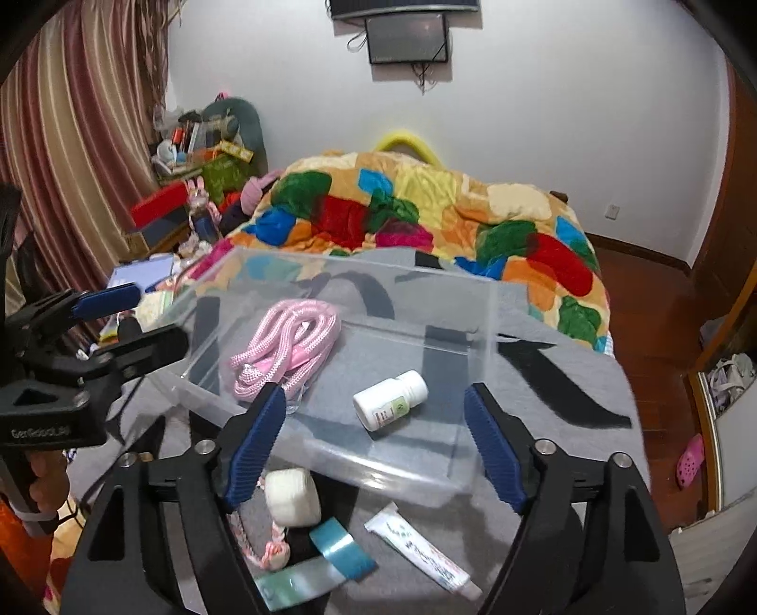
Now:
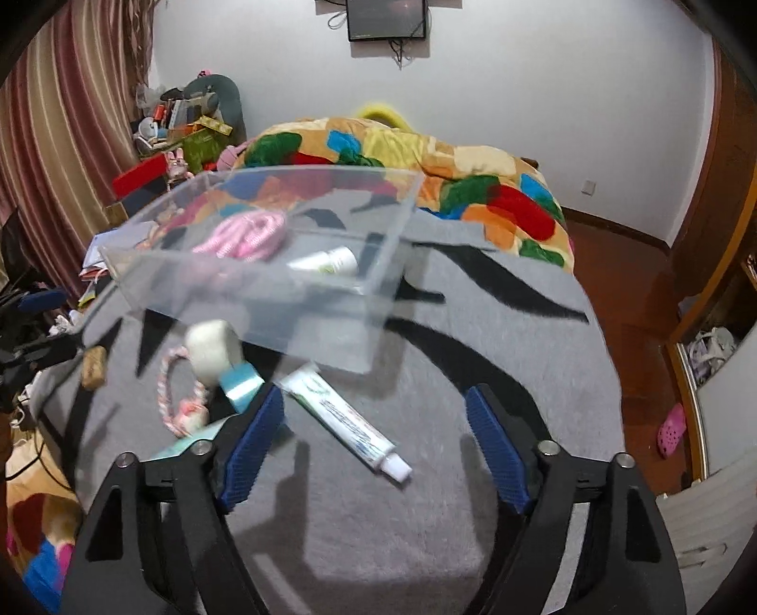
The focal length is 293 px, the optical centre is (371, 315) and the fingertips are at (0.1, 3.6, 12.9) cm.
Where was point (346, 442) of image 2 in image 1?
[429, 575]
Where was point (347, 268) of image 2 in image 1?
[418, 396]
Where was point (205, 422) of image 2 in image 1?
[288, 560]
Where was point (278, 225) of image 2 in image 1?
[332, 325]
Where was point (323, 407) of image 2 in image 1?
[408, 548]
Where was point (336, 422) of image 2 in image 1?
[420, 562]
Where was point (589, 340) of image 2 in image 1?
[631, 447]
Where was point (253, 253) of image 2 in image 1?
[308, 361]
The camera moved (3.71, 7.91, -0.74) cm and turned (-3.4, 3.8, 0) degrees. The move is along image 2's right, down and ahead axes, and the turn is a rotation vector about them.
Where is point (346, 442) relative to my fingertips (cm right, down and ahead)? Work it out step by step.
Match in image 1: (429, 575)
Lens distortion: too large to triangulate
Estimated depth ≈ 13.4 cm
Right of the camera ≈ -1.2 cm
Down from the camera ≈ 6.3 cm
From the fingertips = (right, down, depth) − fingertips = (-1.2, 6.3, 13.4) − (0.1, 3.6, 12.9) = (-1.3, 2.7, 0.5) cm
Between the fingers? no
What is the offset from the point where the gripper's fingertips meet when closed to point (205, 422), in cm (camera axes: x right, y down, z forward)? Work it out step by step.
Match in image 1: (288, 560)
Lens distortion: too large to triangulate
Estimated depth ≈ 13.7 cm
Right of the camera ≈ -9.3 cm
Down from the camera ≈ 6.0 cm
From the fingertips = (right, down, depth) − fingertips = (-9.3, 6.0, 13.7) − (0.1, 3.6, 12.9) = (-9.4, 2.4, 0.8) cm
Between the fingers? no
